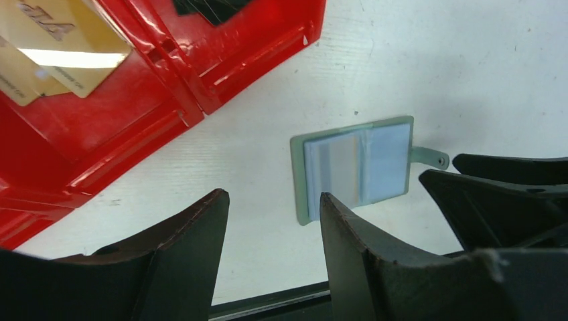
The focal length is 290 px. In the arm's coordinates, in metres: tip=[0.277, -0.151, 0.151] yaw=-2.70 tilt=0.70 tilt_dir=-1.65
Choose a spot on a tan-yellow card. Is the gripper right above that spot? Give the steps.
Tan-yellow card: at (53, 29)
Going straight down, the gripper lands at: (220, 141)
Error right in the image ≈ -0.115 m
Error up in the image ≈ 0.092 m
Image right, in the arm's axes = (cos(yaw), sin(yaw)) = (cos(-2.70), sin(-2.70)) = (-0.904, -0.427)
Image up, in the arm's axes = (-sin(yaw), cos(yaw)) = (0.427, -0.904)
Move = error right × image right + error up × image up = -0.115 × (-0.904, -0.427) + 0.092 × (0.427, -0.904) = (0.143, -0.034) m
New position = tip + move = (0.277, -0.151) + (0.143, -0.034) = (0.420, -0.185) m
Distance to move = √(0.143² + (-0.034)²) = 0.147 m
Lined up (within 0.02 m)? 0.147 ≥ 0.02, so no
